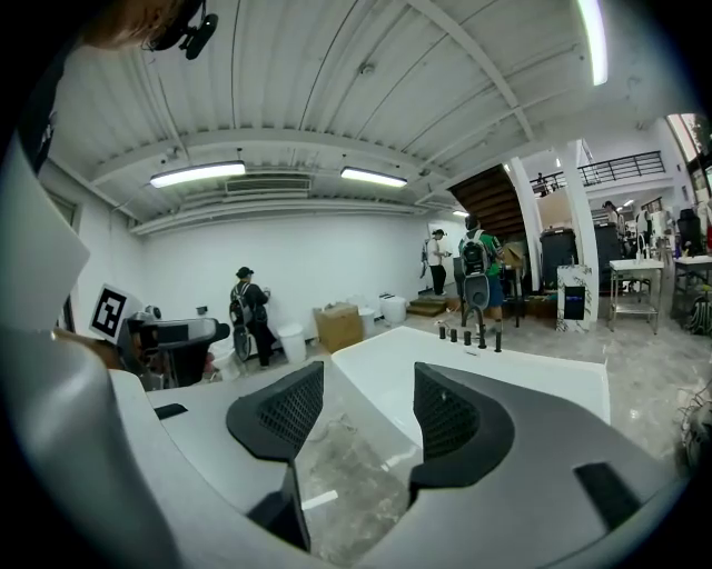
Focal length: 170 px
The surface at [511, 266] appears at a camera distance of 219 cm.
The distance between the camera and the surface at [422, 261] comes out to 466 cm.
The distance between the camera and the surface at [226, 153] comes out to 143 cm.
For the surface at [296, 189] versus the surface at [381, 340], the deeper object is the surface at [296, 189].
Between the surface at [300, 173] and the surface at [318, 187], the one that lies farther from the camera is the surface at [318, 187].
